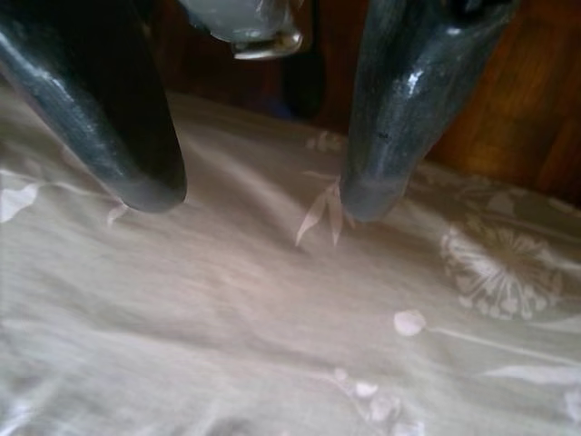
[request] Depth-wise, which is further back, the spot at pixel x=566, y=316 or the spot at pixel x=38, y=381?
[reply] the spot at pixel x=38, y=381
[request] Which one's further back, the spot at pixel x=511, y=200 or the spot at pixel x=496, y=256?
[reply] the spot at pixel x=511, y=200
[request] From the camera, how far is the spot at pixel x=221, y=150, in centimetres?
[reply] approximately 27.2 cm
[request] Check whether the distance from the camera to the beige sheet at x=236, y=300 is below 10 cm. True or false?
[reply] false
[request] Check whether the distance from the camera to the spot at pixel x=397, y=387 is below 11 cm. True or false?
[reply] false
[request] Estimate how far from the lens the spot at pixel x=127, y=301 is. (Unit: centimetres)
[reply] approximately 26.8 cm
